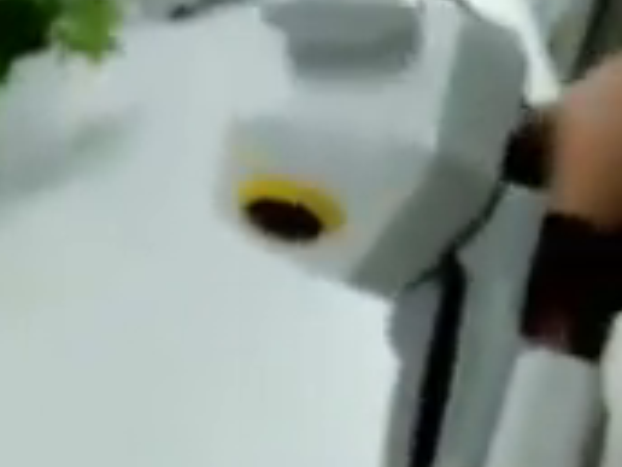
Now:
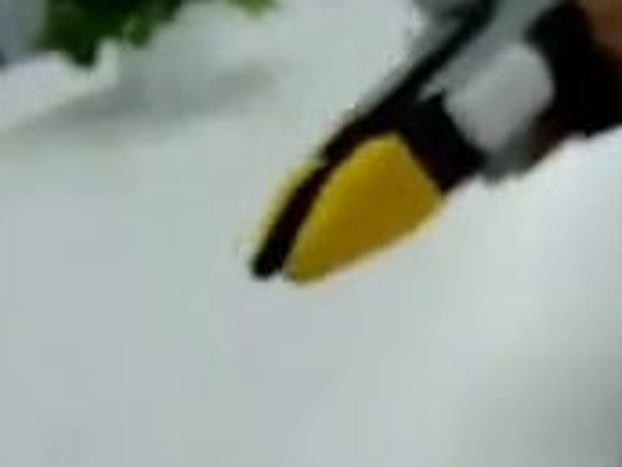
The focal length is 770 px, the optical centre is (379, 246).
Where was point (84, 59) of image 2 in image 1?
out of view
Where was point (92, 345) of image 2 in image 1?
out of view
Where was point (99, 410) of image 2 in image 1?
out of view
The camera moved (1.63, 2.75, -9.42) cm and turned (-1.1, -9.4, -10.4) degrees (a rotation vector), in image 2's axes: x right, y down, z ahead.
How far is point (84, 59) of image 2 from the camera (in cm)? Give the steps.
Same point in image 1: out of view, so can't triangulate
Depth ≈ 89.7 cm
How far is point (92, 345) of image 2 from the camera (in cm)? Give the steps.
Same point in image 1: out of view, so can't triangulate
Depth ≈ 44.0 cm
